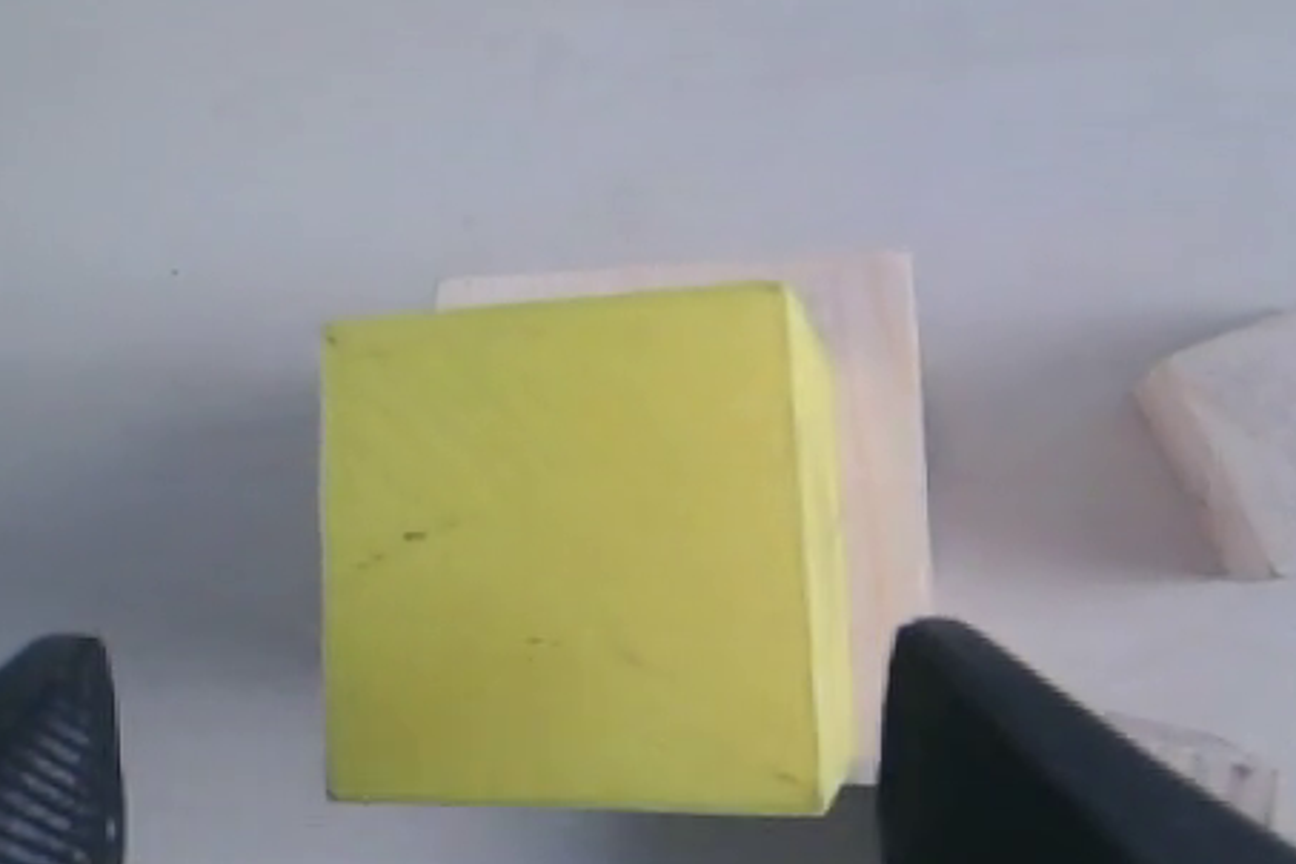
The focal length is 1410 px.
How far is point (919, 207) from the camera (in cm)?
29.6
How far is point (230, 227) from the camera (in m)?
0.35
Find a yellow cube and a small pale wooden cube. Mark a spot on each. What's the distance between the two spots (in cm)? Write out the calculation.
Yellow cube: at (585, 502), depth ≈ 16.7 cm
Small pale wooden cube: at (1271, 416), depth ≈ 23.5 cm
Difference across the image ≈ 11.8 cm
Depth difference = 23.5 - 16.7 = 6.8 cm
Total distance = √(difference across the image² + depth difference²) = √(11.8² + 6.8²) = 13.6 cm
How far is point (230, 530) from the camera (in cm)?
33.8
